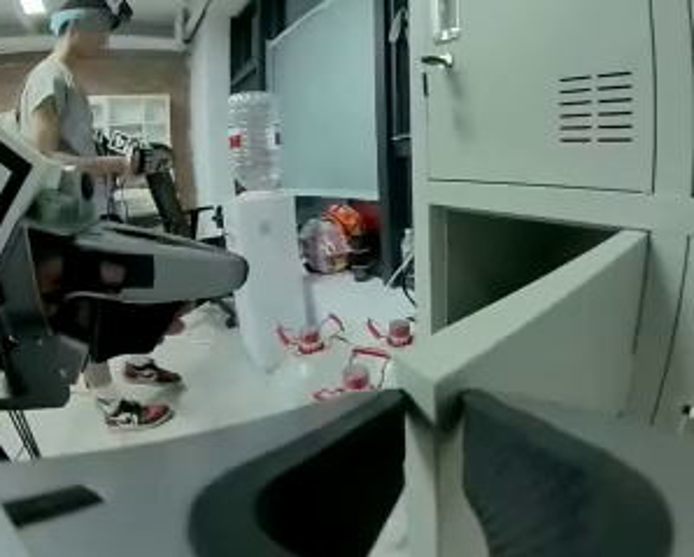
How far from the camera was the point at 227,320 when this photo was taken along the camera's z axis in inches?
84.10

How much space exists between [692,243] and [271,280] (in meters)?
1.65

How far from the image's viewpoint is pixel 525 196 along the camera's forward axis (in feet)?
0.99

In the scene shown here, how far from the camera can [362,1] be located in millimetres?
1531

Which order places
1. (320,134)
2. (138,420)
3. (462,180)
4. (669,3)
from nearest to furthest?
(669,3)
(462,180)
(138,420)
(320,134)

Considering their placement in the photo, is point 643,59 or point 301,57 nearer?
point 643,59

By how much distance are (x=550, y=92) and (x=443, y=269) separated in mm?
263

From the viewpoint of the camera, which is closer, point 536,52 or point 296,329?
point 536,52

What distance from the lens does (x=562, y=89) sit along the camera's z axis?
0.782ft

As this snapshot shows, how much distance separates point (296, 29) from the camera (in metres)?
2.19

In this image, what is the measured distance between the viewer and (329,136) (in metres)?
2.09

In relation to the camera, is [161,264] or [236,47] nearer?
[161,264]

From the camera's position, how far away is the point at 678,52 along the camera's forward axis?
148mm

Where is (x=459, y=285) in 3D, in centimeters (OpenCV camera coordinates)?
(15.9, 1.3, 48.5)

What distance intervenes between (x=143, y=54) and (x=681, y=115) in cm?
505.8

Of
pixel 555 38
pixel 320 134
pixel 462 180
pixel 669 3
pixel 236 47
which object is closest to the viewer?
pixel 669 3

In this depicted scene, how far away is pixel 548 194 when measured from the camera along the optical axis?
28.1 centimetres

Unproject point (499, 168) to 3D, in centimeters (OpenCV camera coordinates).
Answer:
(15.3, -11.0, 32.1)

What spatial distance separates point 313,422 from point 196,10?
176.73 inches

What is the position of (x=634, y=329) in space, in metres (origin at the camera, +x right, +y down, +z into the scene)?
(0.227, 0.051, 0.226)

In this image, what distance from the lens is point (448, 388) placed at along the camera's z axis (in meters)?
0.10

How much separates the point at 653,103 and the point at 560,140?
89 millimetres

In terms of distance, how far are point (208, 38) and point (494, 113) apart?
4.00m
